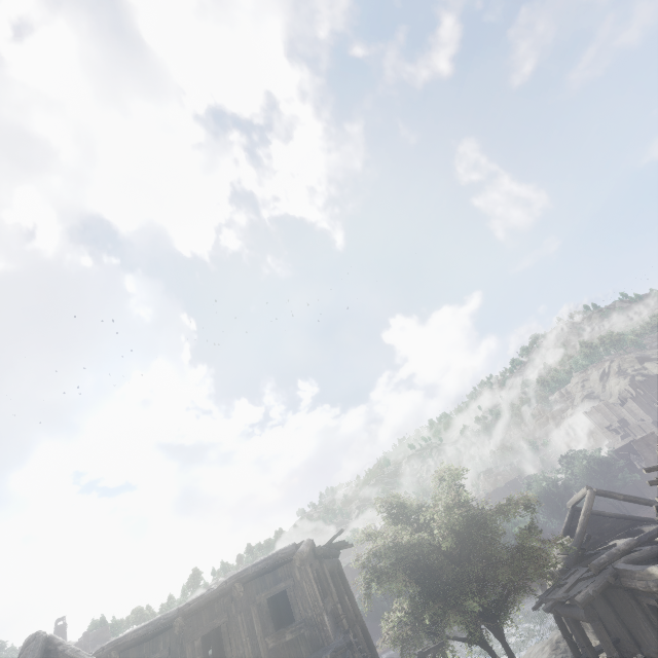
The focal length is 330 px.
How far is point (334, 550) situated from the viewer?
1556 cm

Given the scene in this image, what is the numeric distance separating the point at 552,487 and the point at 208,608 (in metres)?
62.9

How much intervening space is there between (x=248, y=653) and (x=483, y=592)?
15984 millimetres

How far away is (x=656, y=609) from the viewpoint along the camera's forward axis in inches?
547

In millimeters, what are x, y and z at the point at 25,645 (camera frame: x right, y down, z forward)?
(-6565, 6832, 7109)

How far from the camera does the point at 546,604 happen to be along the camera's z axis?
16594 millimetres

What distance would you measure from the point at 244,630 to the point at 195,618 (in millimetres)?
1790

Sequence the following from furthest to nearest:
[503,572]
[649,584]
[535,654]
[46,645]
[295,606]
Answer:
[535,654] > [503,572] > [649,584] > [295,606] > [46,645]

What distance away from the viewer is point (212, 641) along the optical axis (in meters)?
12.3

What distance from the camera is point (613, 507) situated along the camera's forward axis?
5909cm

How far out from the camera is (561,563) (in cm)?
2108

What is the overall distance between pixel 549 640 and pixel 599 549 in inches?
389

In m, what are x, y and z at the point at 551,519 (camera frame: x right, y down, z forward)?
(37.42, 32.06, 55.31)

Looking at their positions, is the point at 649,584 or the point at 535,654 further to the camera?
the point at 535,654

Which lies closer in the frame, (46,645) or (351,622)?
(46,645)

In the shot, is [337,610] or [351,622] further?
[351,622]

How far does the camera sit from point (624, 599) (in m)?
15.3

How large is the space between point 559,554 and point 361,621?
608 inches

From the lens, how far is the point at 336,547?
14727 millimetres

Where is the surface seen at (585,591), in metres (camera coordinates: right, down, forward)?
(11.82, 12.10, 15.16)

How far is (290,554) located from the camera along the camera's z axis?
11.5 metres

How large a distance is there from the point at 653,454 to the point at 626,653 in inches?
2196

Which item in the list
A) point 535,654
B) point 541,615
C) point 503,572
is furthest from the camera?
point 541,615
